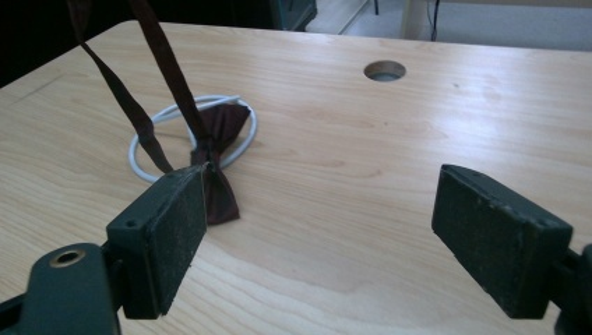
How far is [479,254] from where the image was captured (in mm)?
79

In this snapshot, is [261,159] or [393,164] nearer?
[393,164]

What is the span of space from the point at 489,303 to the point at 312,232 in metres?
0.119

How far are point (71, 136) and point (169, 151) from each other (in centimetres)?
14.3

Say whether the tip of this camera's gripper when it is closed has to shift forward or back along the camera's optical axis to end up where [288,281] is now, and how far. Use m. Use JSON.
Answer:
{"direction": "forward", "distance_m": 0.093}

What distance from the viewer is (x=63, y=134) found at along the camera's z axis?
0.358 m

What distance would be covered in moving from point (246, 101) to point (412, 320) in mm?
275

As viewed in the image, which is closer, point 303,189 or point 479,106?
point 303,189

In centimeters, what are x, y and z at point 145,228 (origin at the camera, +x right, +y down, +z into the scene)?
(-3.2, 1.3, 6.6)

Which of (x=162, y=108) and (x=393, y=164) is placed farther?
(x=162, y=108)

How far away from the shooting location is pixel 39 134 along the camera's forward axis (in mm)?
365

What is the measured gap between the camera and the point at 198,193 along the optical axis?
9.5 cm

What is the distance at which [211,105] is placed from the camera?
29.2cm

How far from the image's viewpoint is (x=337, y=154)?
278 mm

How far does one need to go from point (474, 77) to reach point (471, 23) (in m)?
1.954

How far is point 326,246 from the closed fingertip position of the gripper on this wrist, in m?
0.119

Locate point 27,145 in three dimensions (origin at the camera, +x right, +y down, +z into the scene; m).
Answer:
(-0.315, -0.025, 0.353)

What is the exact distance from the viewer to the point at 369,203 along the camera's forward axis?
239mm

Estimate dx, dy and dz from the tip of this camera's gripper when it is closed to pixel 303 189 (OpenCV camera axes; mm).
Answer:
(-2, 12, 144)

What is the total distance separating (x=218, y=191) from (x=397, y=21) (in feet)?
7.036

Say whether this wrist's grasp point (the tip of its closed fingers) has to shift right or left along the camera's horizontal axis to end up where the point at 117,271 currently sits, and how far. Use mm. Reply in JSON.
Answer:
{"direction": "left", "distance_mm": 46}

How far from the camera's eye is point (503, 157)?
0.251 meters

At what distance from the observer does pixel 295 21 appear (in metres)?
1.967

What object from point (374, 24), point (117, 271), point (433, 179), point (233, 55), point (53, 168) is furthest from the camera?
point (374, 24)

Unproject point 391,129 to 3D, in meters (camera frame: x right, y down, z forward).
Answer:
(0.092, -0.036, 0.289)

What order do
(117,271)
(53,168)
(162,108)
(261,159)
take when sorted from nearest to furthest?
(117,271), (261,159), (53,168), (162,108)

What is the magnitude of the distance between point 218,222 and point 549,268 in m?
0.213
